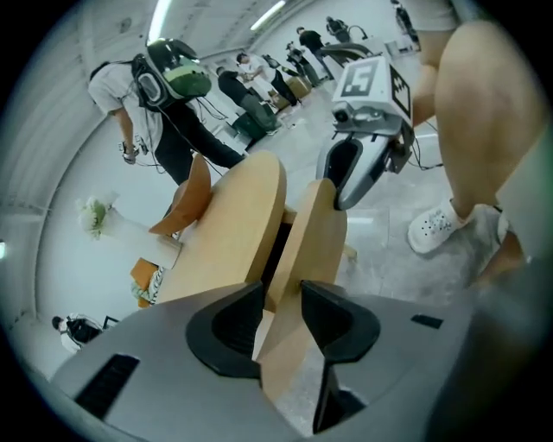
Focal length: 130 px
distance from camera to the coffee table located at (x=233, y=224)? [cm] Leave out the unit.
Answer: 16.0
I'm trying to tell which is farther from the camera, the spot at pixel (x=308, y=162) or the spot at pixel (x=181, y=205).
Answer: spot at pixel (x=308, y=162)
What's the distance from my viewpoint to the spot at pixel (x=227, y=244)? [cm] Leave out the unit.
Answer: 14.5
Let me check the distance from the coffee table located at (x=233, y=224) to the spot at pixel (x=367, y=179). [cm] Leave out the unit.
Answer: 16.7
Which is nearest the camera out of the spot at pixel (x=184, y=265) and the spot at pixel (x=284, y=271)?
Answer: spot at pixel (x=284, y=271)
From this vantage point, how far off is the spot at pixel (x=367, y=179)? [cm] Leave out the unit.
Answer: 12.6
